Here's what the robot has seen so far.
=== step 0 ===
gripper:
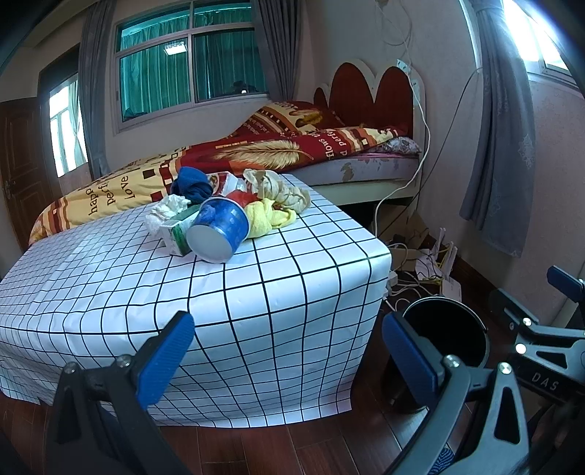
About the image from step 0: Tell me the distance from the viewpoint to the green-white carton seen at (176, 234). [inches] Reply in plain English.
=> 12.1 in, roughly.
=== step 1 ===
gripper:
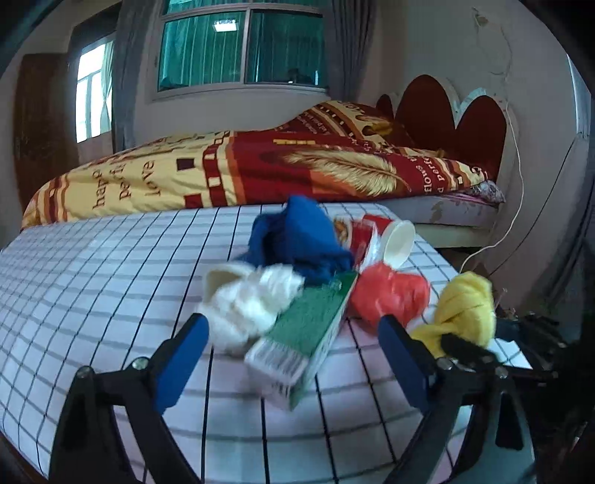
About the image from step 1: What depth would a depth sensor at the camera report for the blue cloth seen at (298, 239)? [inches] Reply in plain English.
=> The camera is 6.5 in from the blue cloth seen at (298, 239).
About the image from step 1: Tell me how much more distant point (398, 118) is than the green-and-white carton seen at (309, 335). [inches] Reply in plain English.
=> Roughly 45.7 in.
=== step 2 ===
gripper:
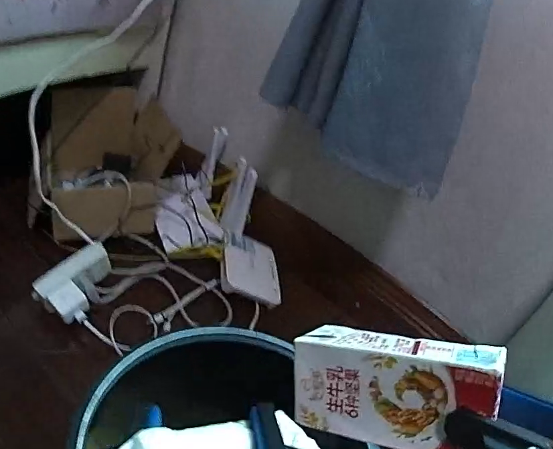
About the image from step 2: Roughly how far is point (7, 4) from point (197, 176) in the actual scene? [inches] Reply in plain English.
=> Looks like 22.5 in.
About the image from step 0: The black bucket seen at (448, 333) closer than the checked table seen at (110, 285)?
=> No.
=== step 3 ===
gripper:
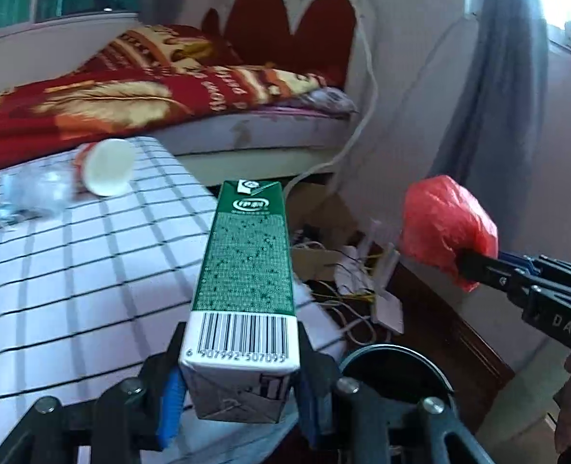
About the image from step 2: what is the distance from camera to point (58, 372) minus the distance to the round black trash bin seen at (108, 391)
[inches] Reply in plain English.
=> Point (58, 372) is 9.0 in farther back.
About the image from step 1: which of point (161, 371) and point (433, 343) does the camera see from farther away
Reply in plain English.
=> The more distant is point (433, 343).
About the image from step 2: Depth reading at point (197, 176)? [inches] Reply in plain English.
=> The camera is 37.0 in from point (197, 176).
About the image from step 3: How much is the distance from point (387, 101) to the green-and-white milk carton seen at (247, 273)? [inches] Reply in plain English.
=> Estimated: 38.0 in.
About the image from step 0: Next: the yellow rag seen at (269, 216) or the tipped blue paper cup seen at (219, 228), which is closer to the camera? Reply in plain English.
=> That's the tipped blue paper cup.
